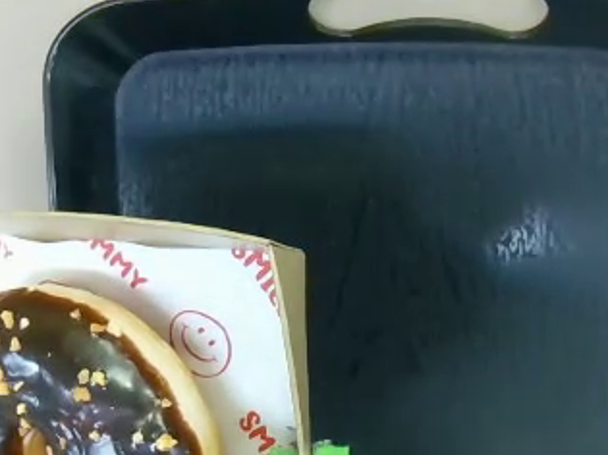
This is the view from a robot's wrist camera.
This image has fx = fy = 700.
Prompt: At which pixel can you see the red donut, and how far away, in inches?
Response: I don't see the red donut anywhere in the frame.

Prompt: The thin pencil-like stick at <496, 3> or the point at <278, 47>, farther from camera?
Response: This photo doesn't show any thin pencil-like stick.

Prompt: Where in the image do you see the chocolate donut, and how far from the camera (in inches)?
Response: <64, 440>, 5.5 inches

